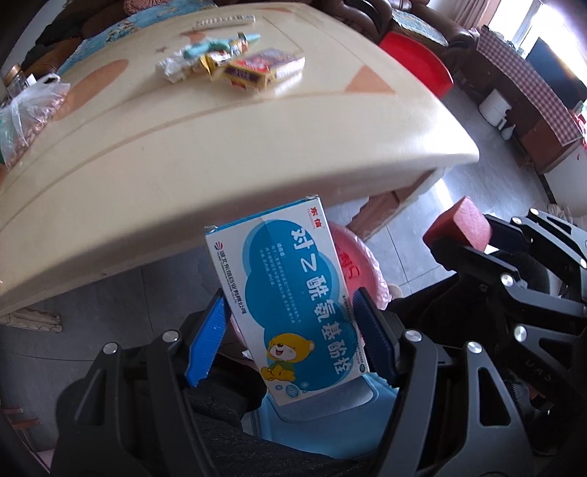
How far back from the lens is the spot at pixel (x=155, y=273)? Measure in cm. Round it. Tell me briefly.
Close to 58 cm.
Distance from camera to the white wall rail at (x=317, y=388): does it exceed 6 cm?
This photo doesn't show any white wall rail.
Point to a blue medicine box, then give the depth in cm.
(x=289, y=293), 11 cm
